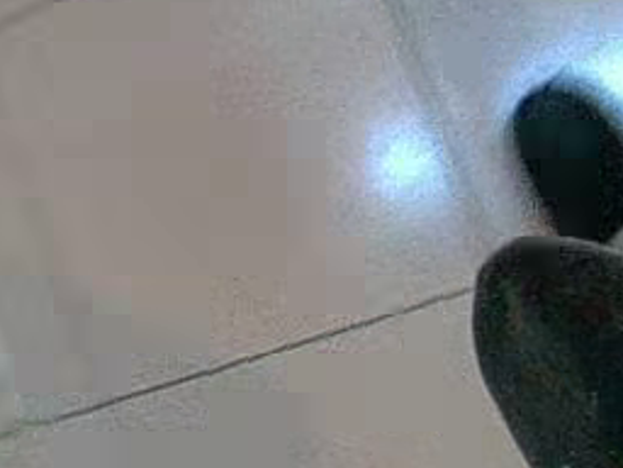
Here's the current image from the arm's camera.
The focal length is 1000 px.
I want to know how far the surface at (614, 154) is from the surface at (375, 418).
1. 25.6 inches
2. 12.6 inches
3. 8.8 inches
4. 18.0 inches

3.

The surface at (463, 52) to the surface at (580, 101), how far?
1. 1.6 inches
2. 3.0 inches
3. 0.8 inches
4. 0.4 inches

2.

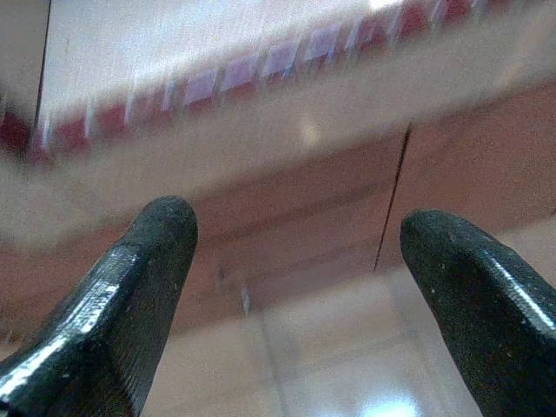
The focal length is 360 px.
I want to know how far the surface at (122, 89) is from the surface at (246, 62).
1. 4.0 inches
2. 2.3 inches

2.

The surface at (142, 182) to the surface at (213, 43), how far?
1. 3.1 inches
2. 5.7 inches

1.

